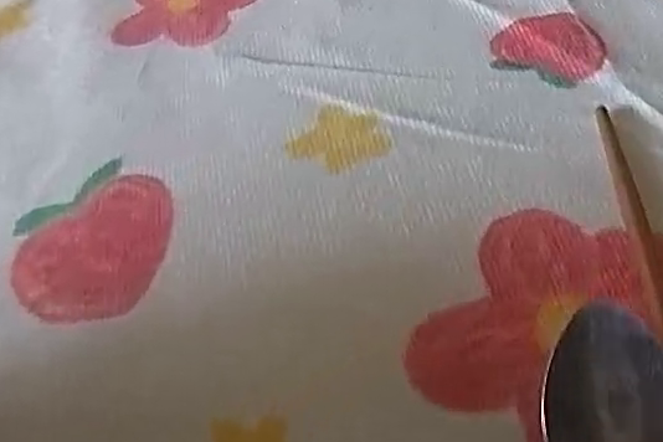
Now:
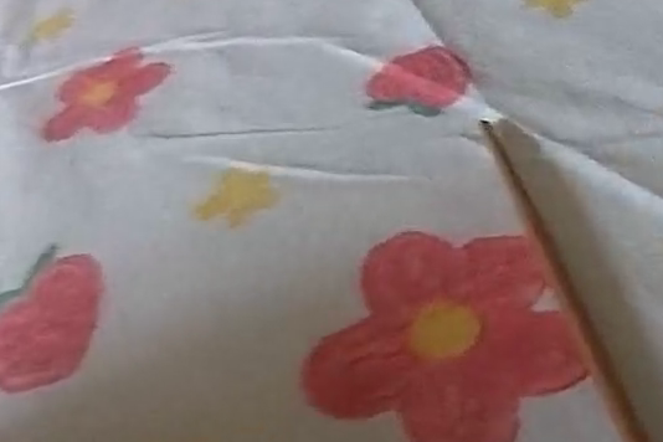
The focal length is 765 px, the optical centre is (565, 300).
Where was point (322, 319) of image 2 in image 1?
[432, 292]
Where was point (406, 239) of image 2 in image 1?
[532, 216]
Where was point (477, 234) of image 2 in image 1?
[609, 224]
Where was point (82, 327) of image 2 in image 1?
[143, 258]
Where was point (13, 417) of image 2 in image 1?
[50, 350]
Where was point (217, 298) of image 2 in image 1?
[310, 250]
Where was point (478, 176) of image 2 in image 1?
[612, 161]
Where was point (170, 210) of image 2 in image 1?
[259, 142]
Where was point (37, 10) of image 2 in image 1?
out of view
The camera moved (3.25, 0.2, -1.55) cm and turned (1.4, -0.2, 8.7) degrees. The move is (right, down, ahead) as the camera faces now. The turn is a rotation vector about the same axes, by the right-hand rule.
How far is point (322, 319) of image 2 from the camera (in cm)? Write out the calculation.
Match in image 1: (432, 292)
Lens distortion: too large to triangulate
Depth: about 18.7 cm
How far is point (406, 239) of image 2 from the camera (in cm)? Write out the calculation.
Match in image 1: (532, 216)
Lens distortion: small
With the camera's turn undone = (532, 216) rotated by (-1.4, 0.2, -8.7) degrees = (524, 241)
Shift in x = 524 - 406 = 118 px
Pixels from centre = 524 - 565 = -41 px
Depth = (focal length * move right - pixels from centre * move ahead) / shift = (765 * 3.25 - (-41) * (-1.55)) / 118 = (2486.25 - 63.55) / 118 = 2422.7 / 118 = 20.5 cm
